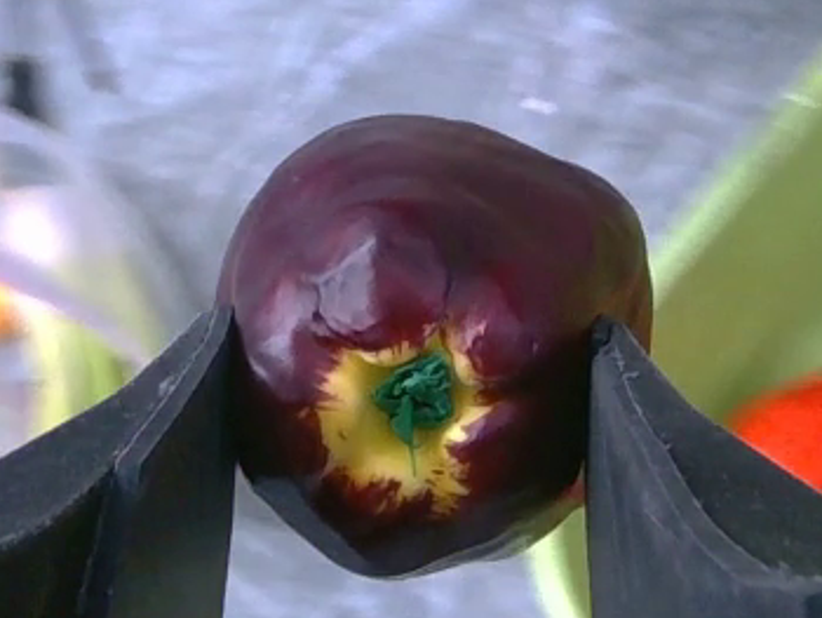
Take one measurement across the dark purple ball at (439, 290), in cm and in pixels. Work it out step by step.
Actual span ≈ 6.3 cm
Edge pixels: (327, 555), (506, 136)
Span in the image = √((506 − 327)² + (555 − 136)²) = 456 px
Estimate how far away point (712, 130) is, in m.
0.37
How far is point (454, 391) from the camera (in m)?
0.13
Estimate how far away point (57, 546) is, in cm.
7.1
